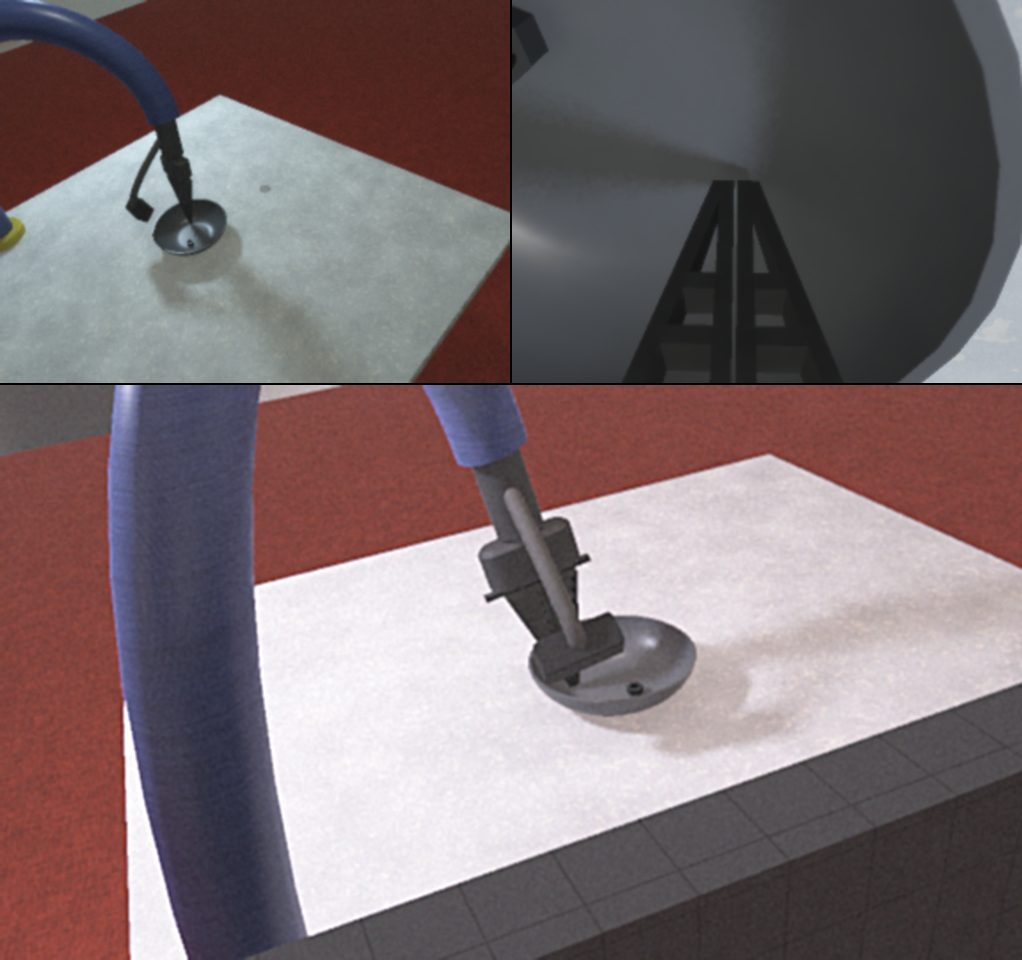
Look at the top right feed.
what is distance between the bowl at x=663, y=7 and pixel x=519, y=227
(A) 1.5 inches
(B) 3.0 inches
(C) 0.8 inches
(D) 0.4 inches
B
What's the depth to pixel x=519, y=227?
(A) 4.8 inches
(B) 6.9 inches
A
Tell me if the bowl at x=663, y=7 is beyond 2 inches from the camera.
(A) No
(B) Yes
B
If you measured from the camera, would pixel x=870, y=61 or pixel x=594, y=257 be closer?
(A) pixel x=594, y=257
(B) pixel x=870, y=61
B
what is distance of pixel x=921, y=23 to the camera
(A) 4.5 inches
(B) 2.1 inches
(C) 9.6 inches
B
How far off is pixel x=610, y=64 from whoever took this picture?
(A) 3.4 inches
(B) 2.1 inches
A
